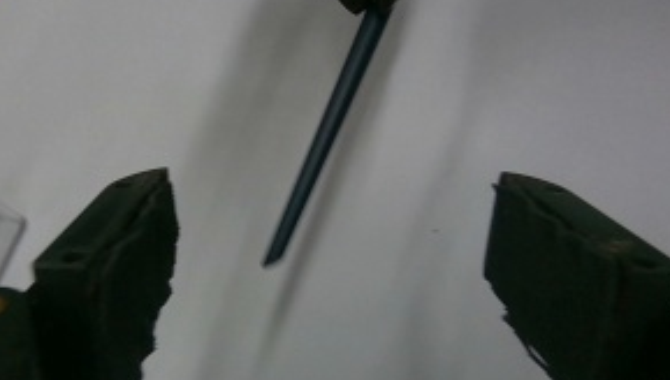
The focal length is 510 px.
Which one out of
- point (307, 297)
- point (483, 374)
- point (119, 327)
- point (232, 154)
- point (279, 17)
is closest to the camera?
point (119, 327)

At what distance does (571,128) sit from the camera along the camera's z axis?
19.9cm

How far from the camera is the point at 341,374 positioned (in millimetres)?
177

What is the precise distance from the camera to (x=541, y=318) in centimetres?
8.9

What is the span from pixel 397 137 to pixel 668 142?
95 millimetres

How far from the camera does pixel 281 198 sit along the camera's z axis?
0.717ft

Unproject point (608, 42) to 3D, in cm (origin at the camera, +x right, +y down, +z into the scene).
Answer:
(10.9, -5.9, 21.3)

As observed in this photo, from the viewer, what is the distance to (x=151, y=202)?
0.283 ft

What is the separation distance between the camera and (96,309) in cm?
6.7

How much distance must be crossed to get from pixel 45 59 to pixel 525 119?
1.000 feet

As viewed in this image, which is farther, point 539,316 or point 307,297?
point 307,297

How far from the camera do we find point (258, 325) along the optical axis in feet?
0.636

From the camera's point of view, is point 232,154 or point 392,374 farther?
point 232,154

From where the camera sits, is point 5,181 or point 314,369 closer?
point 314,369

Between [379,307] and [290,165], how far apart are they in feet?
0.249

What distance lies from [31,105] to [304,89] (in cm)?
19.1

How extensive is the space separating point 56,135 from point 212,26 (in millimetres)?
113

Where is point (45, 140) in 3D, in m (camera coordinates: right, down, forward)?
(-0.174, -0.030, 0.285)

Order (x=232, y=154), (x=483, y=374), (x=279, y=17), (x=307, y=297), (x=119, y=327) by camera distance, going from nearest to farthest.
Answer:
1. (x=119, y=327)
2. (x=483, y=374)
3. (x=307, y=297)
4. (x=232, y=154)
5. (x=279, y=17)

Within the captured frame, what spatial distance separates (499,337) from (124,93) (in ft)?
0.769

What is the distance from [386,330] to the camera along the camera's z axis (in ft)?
0.592

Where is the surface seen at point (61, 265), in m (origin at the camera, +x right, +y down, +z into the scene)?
(-0.038, 0.010, 0.066)

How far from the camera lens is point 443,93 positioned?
0.729 ft
